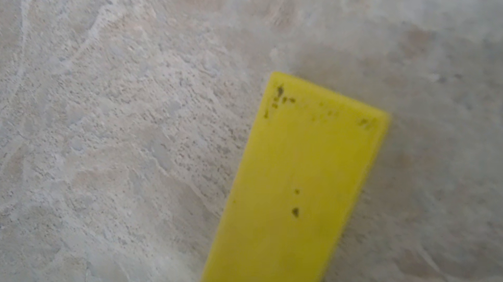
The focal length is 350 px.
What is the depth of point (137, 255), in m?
0.137
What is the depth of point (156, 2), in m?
0.126
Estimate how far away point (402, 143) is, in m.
0.087
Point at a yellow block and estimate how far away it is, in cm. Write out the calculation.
Position in the image: (315, 141)
Edges: (217, 230), (324, 271)
Size in the image = √((324 − 217)² + (271 − 230)²) = 115 px
Physical size ≈ 3.0 cm
Distance = focal length × physical size ÷ size in the image = 350 × 3.0 ÷ 115 = 9.1 cm
